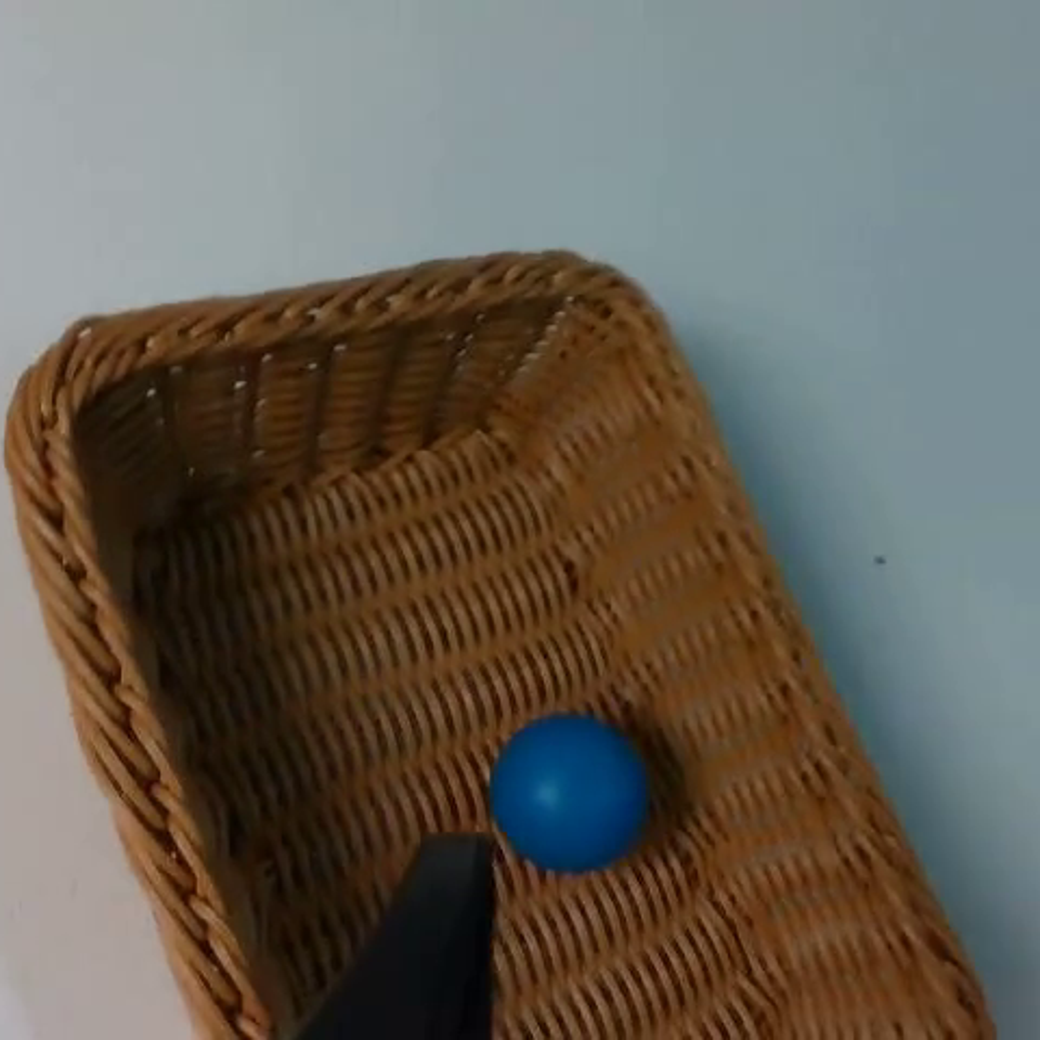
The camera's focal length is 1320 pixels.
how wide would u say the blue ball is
Somewhere near 1.7 inches.

